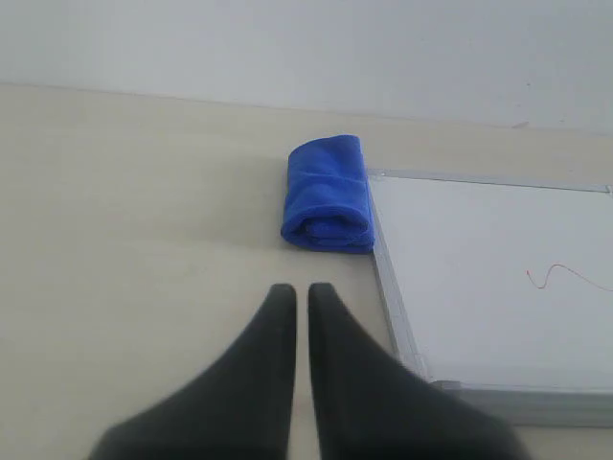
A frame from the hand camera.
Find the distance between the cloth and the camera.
0.416 meters
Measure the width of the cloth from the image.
0.077 meters
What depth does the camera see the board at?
0.431 meters
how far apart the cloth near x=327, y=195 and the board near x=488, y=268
0.162 meters
